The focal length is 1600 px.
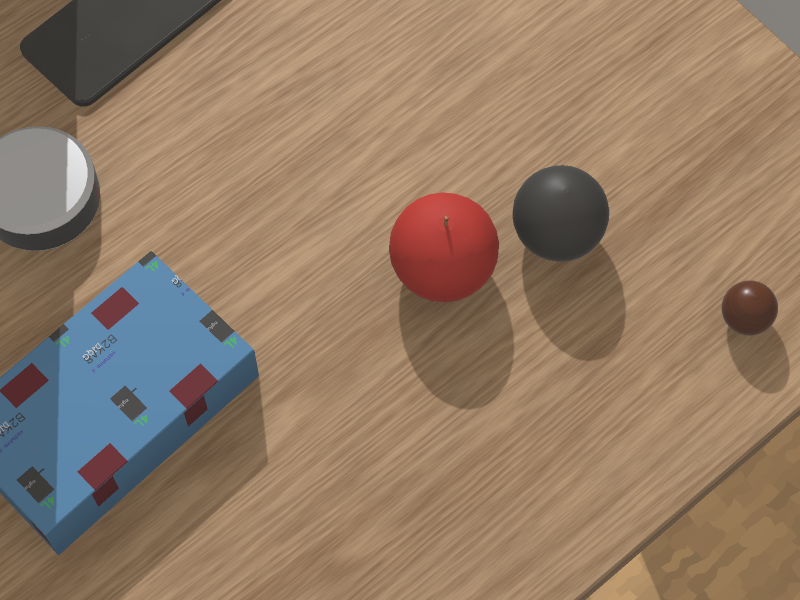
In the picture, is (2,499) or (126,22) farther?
(126,22)

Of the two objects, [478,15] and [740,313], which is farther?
[478,15]

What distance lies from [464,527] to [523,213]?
21.6cm

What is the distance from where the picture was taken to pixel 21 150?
112.2 cm

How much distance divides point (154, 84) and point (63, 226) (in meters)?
0.144

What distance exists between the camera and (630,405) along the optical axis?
42.81 inches

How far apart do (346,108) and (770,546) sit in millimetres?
921

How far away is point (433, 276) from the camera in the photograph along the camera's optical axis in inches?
41.96

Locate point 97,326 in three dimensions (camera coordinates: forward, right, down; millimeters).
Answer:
(1054, -199, 17)

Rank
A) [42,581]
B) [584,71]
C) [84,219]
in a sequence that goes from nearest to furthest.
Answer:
1. [42,581]
2. [84,219]
3. [584,71]

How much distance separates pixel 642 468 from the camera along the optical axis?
106.9cm

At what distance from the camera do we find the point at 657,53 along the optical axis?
3.949 ft

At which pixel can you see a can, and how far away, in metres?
(45, 188), 1.110 metres

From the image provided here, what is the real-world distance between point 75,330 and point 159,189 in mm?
145

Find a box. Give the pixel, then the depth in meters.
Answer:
[113,398], 1.034 meters

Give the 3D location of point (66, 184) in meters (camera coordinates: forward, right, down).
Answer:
(1.112, -0.231, -0.080)

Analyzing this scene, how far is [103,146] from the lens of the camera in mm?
1165

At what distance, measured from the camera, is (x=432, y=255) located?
3.482 feet

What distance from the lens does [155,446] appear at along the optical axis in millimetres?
1035
